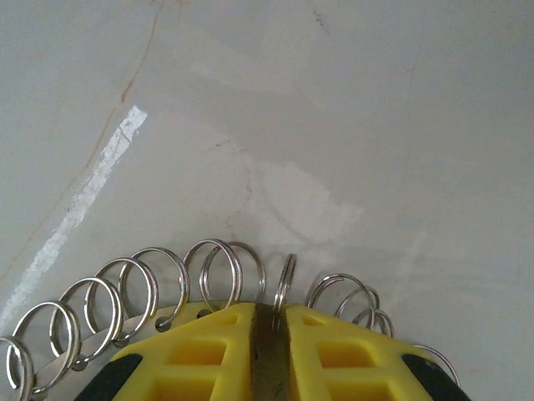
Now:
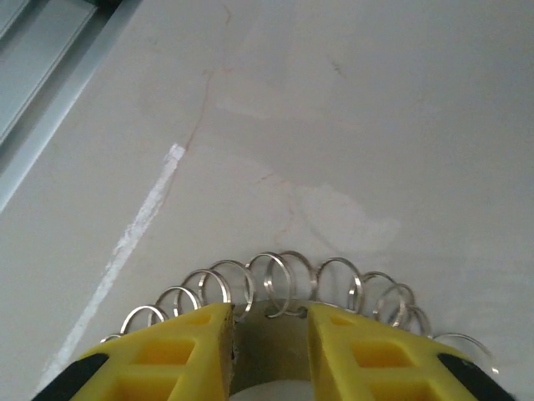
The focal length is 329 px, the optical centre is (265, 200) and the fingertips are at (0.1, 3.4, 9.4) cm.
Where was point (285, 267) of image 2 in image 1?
[232, 261]
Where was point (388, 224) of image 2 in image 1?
[356, 214]
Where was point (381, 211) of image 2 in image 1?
[350, 198]
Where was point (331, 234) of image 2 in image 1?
[292, 220]
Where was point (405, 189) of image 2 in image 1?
[379, 174]
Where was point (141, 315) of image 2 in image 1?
[42, 312]
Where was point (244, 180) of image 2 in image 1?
[193, 146]
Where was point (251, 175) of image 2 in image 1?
[204, 139]
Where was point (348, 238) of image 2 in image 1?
[310, 227]
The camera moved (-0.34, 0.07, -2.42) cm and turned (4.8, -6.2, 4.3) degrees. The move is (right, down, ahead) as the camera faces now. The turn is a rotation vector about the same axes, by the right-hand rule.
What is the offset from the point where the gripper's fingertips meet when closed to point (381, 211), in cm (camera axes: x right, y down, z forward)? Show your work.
Same point in image 1: (350, 198)
Lens distortion: small
Without the rotation = (350, 198) rotated by (-4.8, 6.2, -4.3) degrees = (390, 218)
Parallax in x = 390 − 381 = 9 px, too small to triangulate
Estimated depth ≈ 13.2 cm
Right of the camera = (x − centre x) × depth ÷ focal length = (381 − 265) × 13.2 ÷ 329 = 4.7 cm
Down from the camera = (y − centre y) × depth ÷ focal length = (211 − 200) × 13.2 ÷ 329 = 0.4 cm
From the fingertips = (right, down, depth) − fingertips = (4.7, 0.4, 13.2) − (0.1, 3.4, 9.4) = (4.6, -3.0, 3.8) cm
Is that point where the fingertips would close? no
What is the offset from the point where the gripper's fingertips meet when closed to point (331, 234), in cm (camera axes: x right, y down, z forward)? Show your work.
Same point in image 1: (292, 220)
Lens distortion: small
Without the rotation = (292, 220) rotated by (-4.8, 6.2, -4.3) degrees = (331, 245)
Parallax in y = 245 − 234 = 11 px
Pixels from centre = 245 − 200 = 45 px
Depth = (focal length × move down − pixels from centre × move ahead) ÷ parallax = (329 × 0.07 − 45 × (-2.42)) ÷ 11 = (23.03 − (-108.9)) ÷ 11 = 131.93 ÷ 11 = 12.0 cm
Right of the camera = (x − centre x) × depth ÷ focal length = (331 − 265) × 12.0 ÷ 329 = 2.4 cm
Down from the camera = (y − centre y) × depth ÷ focal length = (234 − 200) × 12.0 ÷ 329 = 1.2 cm
From the fingertips = (right, down, depth) − fingertips = (2.4, 1.2, 12.0) − (0.1, 3.4, 9.4) = (2.3, -2.2, 2.6) cm
Is that point where the fingertips would close? no
